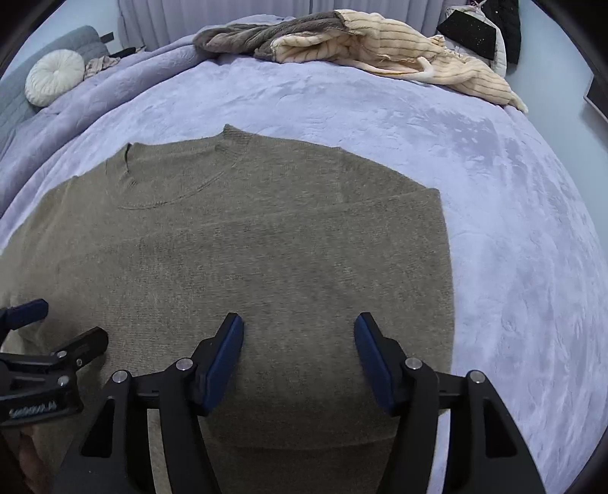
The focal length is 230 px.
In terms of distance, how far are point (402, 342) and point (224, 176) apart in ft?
0.554

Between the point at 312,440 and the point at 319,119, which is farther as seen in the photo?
the point at 319,119

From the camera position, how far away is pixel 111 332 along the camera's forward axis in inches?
4.55

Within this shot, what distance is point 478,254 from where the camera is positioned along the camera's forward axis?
14.3 cm

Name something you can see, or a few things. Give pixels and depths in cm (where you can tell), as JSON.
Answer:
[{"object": "round white cushion", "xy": [53, 76]}, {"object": "sweater", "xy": [266, 247], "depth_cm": 14.1}, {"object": "blanket", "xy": [513, 228]}]

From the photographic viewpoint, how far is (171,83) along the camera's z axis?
1.008 ft

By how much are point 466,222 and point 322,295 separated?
0.139m

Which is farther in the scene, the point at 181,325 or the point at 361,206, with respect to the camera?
the point at 361,206

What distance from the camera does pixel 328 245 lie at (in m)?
0.139

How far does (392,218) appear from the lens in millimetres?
145

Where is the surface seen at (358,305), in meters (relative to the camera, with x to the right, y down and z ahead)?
(0.033, 0.024, 0.123)

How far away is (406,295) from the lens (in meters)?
0.124

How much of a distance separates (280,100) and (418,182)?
0.174 meters

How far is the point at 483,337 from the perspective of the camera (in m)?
0.114

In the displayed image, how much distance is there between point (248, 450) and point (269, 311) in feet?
0.258

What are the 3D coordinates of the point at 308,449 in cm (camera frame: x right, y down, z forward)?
(0.6, 9.3, 8.8)

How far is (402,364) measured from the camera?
7.2cm

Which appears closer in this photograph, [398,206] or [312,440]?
[312,440]
